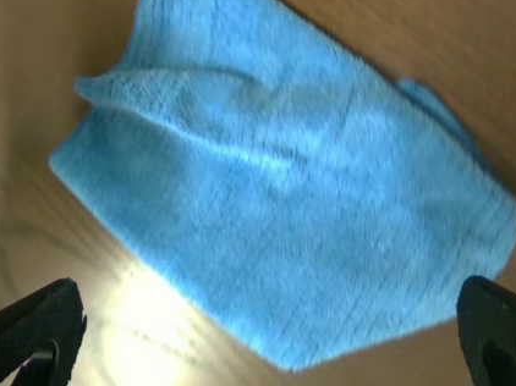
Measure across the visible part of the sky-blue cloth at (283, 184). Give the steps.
Actual span: about 19.9 cm
Edges: (206, 312), (359, 59)
Span in pixels = sqrt((359 - 206)^2 + (312 - 59)^2) = 296 px
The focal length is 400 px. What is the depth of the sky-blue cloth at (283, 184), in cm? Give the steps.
Distance = focal length * actual span / span in pixels = 400 * 19.9 / 296 = 26.9 cm
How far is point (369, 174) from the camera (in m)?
0.26
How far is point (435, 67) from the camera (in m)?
0.27
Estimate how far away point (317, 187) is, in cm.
27.6
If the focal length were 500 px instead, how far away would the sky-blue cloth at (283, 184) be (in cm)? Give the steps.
Distance = focal length * actual span / span in pixels = 500 * 19.9 / 296 = 33.6 cm
